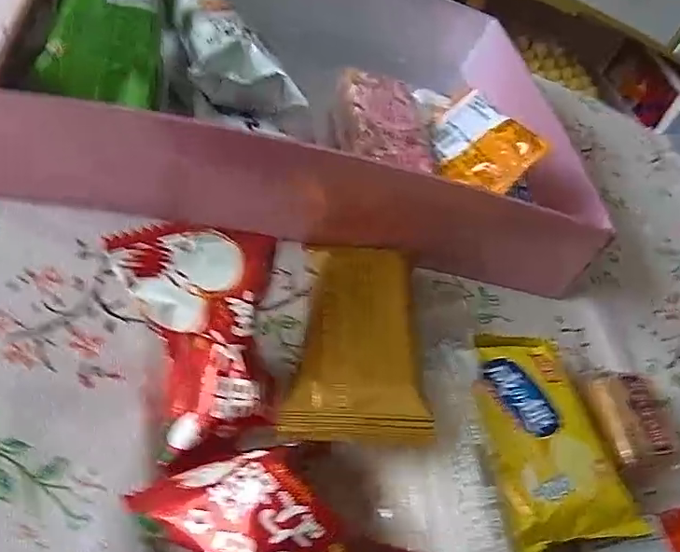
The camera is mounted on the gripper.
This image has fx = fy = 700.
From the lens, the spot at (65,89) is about 222 mm away.
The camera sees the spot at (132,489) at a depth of 170 mm.
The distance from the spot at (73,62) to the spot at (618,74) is 1491 mm.
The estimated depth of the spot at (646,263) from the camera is 360 mm.
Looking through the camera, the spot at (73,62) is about 222 mm away.
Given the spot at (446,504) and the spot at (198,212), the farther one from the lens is the spot at (198,212).
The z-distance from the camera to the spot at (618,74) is 1462 mm.
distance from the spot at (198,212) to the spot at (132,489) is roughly 108 mm
